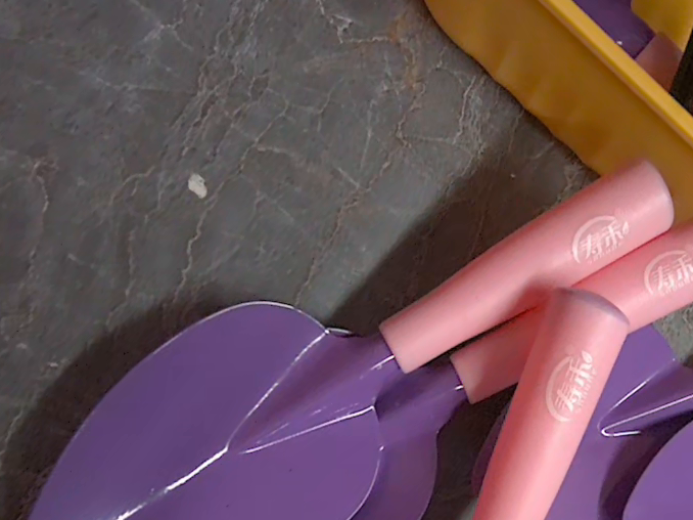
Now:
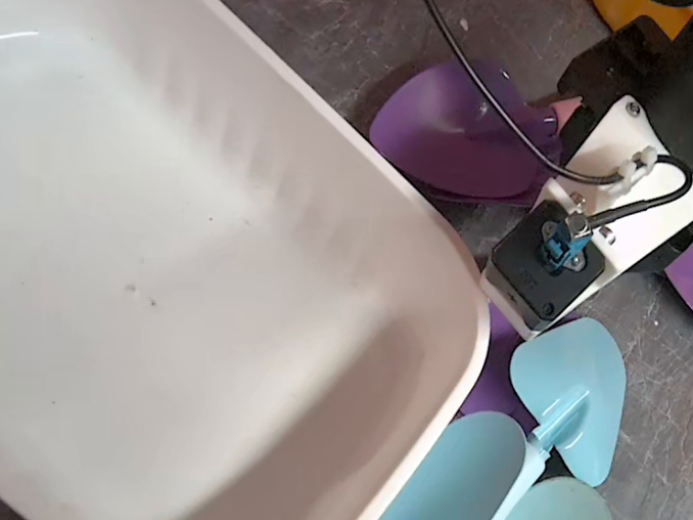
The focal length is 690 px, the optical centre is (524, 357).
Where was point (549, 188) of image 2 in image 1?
moved
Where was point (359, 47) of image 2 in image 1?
out of view
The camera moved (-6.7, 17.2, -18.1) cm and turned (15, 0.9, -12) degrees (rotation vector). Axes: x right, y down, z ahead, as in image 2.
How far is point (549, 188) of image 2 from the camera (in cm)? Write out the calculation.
In image 1: it moved, so can't triangulate
Depth ≈ 25.6 cm
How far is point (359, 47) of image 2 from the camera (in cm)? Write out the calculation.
In image 1: out of view, so can't triangulate
Depth ≈ 37.0 cm
